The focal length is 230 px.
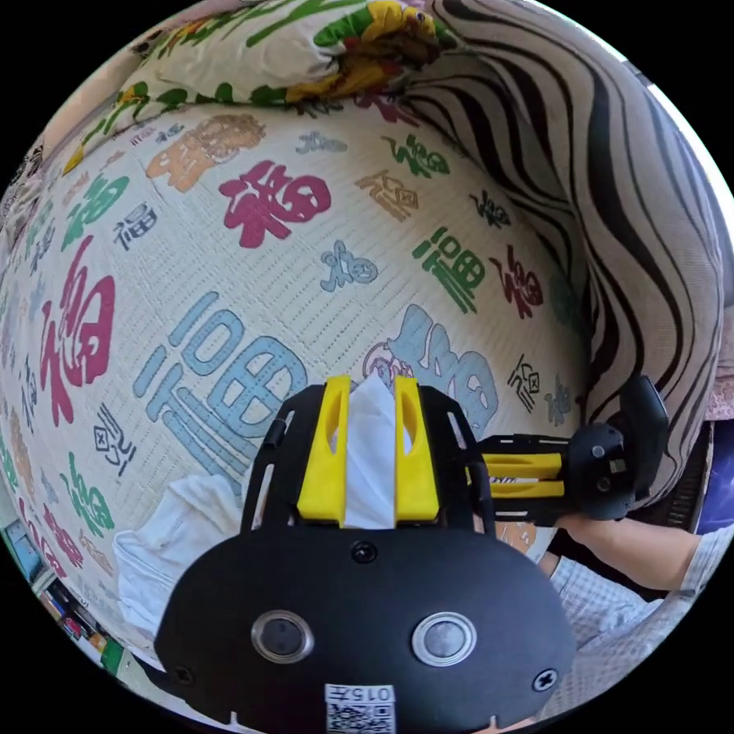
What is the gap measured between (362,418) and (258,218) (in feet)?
0.808

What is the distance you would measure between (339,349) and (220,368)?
116 mm

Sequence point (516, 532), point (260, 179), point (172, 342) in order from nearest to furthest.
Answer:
point (172, 342), point (260, 179), point (516, 532)

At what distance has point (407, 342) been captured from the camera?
242 millimetres

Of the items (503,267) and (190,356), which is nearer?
(190,356)

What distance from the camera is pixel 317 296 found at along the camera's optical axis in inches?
8.60

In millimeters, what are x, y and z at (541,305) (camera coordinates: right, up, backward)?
(316, 114, -331)

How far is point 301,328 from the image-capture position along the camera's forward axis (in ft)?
0.693

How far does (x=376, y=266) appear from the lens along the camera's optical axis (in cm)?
24.1

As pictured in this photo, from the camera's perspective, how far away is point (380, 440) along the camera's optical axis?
221mm

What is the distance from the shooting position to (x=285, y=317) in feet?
0.683

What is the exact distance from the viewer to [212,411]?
181mm

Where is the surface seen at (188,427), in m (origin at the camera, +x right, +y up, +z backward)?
(-0.171, -0.057, -0.173)

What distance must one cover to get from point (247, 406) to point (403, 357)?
6.42 inches

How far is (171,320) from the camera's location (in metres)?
0.175

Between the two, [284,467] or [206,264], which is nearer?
[284,467]

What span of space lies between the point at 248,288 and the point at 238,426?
13.3 cm

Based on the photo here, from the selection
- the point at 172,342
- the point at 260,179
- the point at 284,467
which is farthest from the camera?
the point at 260,179

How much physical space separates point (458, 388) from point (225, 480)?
268 millimetres

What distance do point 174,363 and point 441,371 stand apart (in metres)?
0.282

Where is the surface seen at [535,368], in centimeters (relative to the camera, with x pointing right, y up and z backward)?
(27.2, -0.1, -30.8)

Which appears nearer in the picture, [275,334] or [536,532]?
[275,334]

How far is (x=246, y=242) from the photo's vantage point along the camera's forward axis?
0.202 metres
